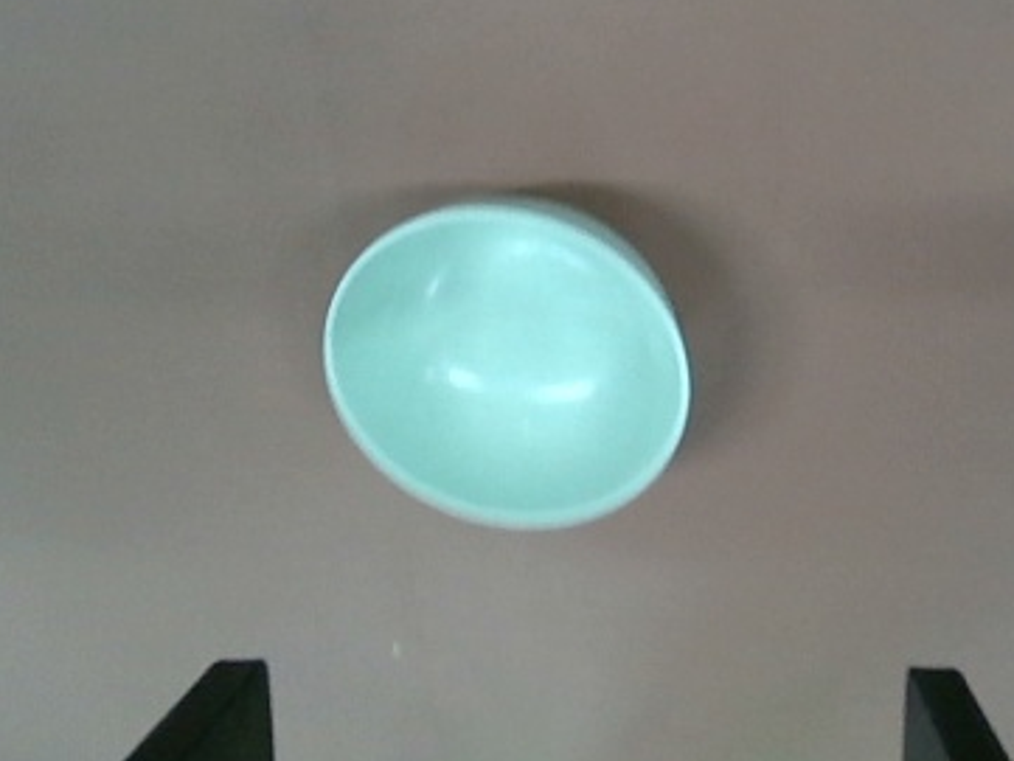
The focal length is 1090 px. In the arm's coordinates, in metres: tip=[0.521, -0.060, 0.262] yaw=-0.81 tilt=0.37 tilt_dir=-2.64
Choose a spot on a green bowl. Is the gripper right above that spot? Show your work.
Green bowl: at (504, 341)
Going straight down, the gripper lands at: (703, 132)
Offset right in the image ~ -0.081 m
Offset up in the image ~ -0.089 m
Image right, in the arm's axes = (cos(yaw), sin(yaw)) = (cos(-0.81), sin(-0.81)) = (0.689, -0.724)
Image up, in the arm's axes = (-sin(yaw), cos(yaw)) = (0.724, 0.689)
Move = offset right * image right + offset up * image up = -0.081 * (0.689, -0.724) + (-0.089) * (0.724, 0.689) = (-0.120, -0.003) m
Target = tip + move = (0.521, -0.060) + (-0.120, -0.003) = (0.401, -0.063) m
Length of the move = sqrt((-0.120)**2 + (-0.003)**2) = 0.120 m
Lined up (within 0.02 m)? 0.120 >= 0.02, so no
